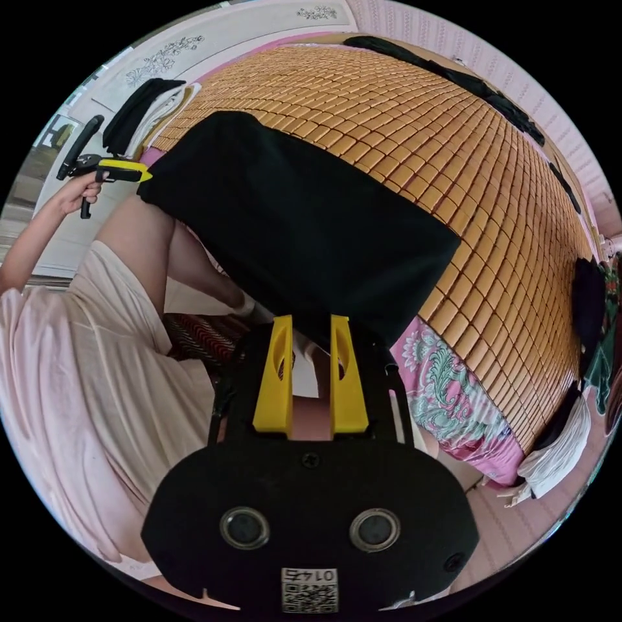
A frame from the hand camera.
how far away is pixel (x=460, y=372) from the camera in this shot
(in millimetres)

184 mm

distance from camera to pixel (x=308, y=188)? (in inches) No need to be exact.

8 in

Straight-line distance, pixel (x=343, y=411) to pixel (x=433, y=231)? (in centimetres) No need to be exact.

22 cm

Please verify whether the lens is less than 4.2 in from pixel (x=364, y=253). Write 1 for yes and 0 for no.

0

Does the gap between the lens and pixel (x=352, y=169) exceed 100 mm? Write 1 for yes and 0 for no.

1

